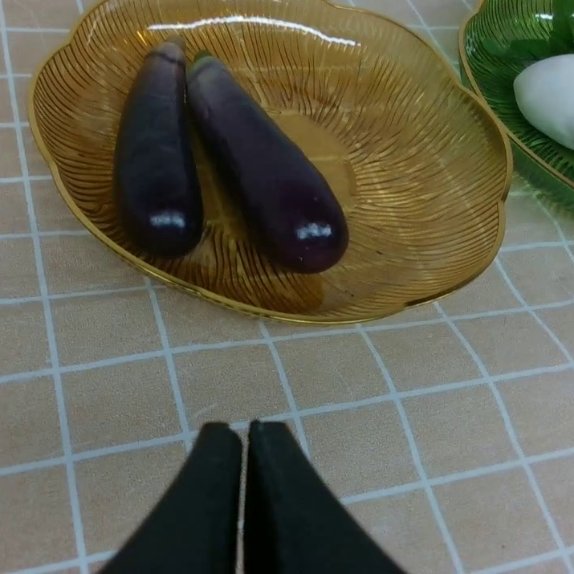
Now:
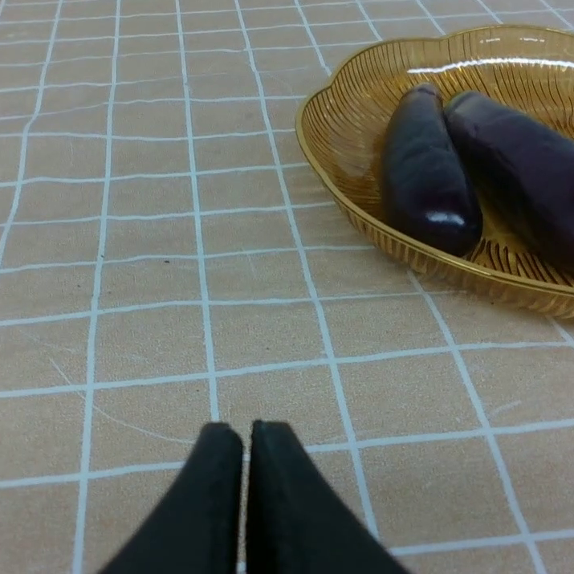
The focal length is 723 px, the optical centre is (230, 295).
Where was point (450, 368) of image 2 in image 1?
[162, 374]
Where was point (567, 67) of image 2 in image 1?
[307, 32]
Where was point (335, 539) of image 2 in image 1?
on the gripper
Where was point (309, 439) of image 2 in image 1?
[29, 456]
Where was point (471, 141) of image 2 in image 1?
[204, 123]
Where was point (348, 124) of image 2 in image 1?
[90, 84]
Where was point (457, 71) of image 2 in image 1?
[206, 26]
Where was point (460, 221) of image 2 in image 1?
[181, 224]
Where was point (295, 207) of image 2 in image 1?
[32, 179]
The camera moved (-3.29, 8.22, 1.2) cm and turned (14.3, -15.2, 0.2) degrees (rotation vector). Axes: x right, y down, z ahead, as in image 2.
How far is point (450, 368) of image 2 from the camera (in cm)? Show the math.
In image 1: (162, 374)
Lens distortion: small
Corrected for the turn = (162, 374) rotated by (-14.3, 15.2, -0.2) degrees = (359, 569)
Disparity in y = 569 - 368 = 201 px
Pixels from centre = 569 - 295 = 274 px
Depth = (focal length * move down - pixels from centre * move ahead) / disparity = (723 * 8.22 - 274 * 1.2) / 201 = (5943.06 - 328.8) / 201 = 5614.26 / 201 = 27.9 cm
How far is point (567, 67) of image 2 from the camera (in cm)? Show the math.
In image 1: (307, 32)
Lens distortion: small
Corrected for the turn = (307, 32) rotated by (-14.3, 15.2, -0.2) degrees = (501, 213)
Disparity in y = 213 - 67 = 146 px
Pixels from centre = 213 - 295 = -82 px
Depth = (focal length * move down - pixels from centre * move ahead) / disparity = (723 * 8.22 - (-82) * 1.2) / 146 = (5943.06 - (-98.4)) / 146 = 6041.46 / 146 = 41.4 cm
